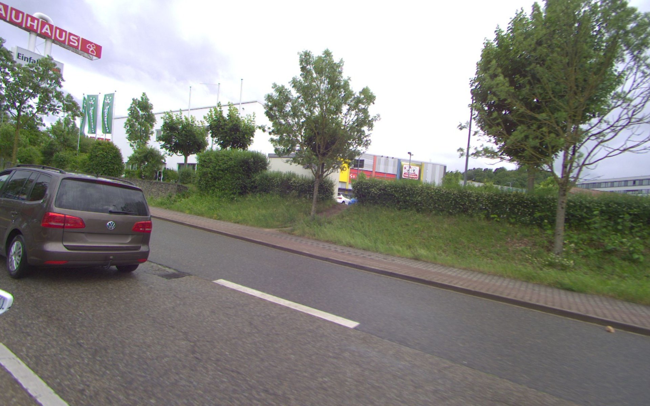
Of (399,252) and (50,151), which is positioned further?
(50,151)

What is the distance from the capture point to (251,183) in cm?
2014

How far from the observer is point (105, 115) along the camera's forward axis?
3372 centimetres

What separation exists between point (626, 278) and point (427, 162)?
6680 centimetres

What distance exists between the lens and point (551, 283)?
924 cm

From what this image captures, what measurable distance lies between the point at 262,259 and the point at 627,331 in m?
7.86

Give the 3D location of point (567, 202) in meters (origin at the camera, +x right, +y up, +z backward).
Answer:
(8.73, 0.32, -12.12)

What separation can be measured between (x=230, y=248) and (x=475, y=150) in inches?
341

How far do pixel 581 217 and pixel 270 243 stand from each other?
11194 mm

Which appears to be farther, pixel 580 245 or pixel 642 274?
pixel 580 245

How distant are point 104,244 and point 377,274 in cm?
615

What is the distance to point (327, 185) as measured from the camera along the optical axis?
17.9 metres

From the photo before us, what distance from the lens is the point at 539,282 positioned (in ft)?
30.9

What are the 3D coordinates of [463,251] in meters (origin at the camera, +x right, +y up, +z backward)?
(5.08, -1.41, -12.40)

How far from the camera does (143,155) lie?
1002 inches

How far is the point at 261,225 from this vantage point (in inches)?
647

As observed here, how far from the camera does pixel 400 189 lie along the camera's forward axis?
15.6m

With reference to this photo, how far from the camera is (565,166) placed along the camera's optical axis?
10.1m

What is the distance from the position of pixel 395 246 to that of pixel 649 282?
725 cm

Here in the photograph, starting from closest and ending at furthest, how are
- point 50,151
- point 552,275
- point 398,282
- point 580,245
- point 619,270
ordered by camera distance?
point 398,282
point 552,275
point 619,270
point 580,245
point 50,151

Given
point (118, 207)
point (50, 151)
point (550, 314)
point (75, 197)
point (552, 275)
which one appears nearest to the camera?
point (75, 197)

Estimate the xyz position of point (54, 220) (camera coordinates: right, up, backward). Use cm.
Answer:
(-358, -11, -441)
